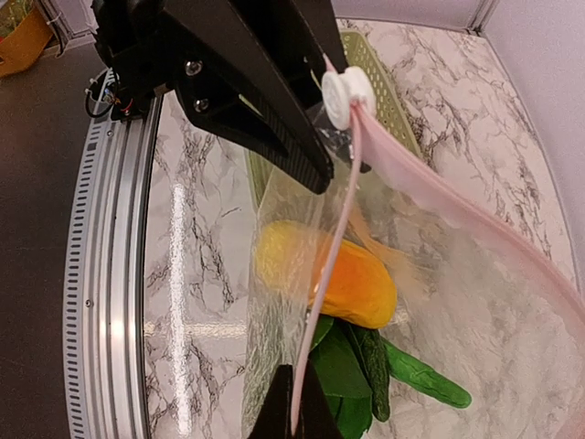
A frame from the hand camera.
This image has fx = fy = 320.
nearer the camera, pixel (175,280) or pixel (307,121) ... pixel (307,121)
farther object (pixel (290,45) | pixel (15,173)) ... pixel (15,173)
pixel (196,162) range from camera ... 44 centimetres
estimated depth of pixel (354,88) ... 7 centimetres
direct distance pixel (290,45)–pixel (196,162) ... 36 centimetres
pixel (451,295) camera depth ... 38 centimetres
